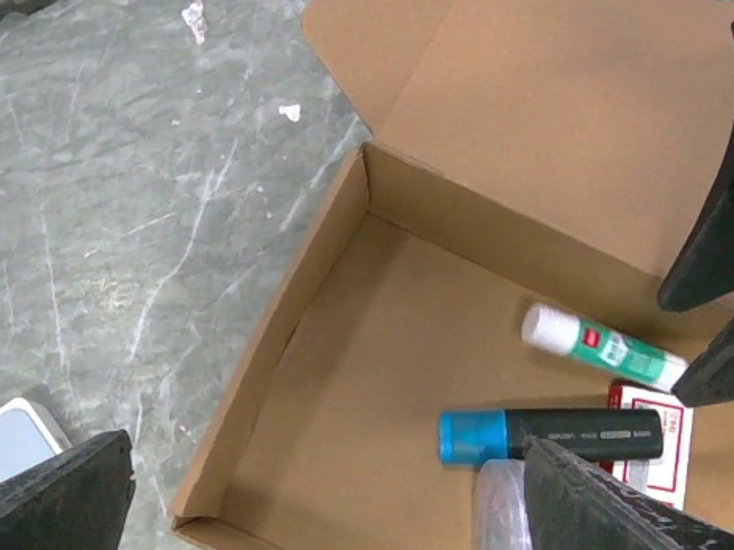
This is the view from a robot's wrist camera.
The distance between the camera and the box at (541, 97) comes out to 33 cm.
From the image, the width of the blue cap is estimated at 3 cm.
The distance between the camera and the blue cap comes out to 33 cm.
